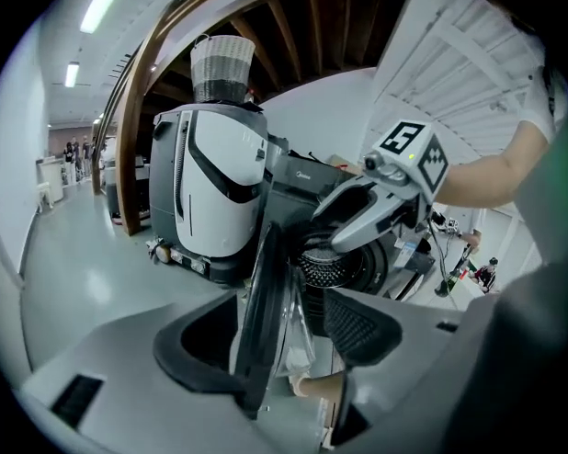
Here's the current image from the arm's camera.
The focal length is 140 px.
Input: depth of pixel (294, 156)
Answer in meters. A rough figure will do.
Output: The depth is 0.43 meters.
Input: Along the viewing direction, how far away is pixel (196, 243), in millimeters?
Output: Approximately 728 millimeters.
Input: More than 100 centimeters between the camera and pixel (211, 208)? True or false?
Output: false
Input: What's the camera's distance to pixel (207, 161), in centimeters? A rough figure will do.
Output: Maybe 58 centimeters.
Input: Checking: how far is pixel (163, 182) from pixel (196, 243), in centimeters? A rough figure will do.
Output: Close to 41 centimeters.
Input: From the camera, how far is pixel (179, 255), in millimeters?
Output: Looks like 839 millimeters.
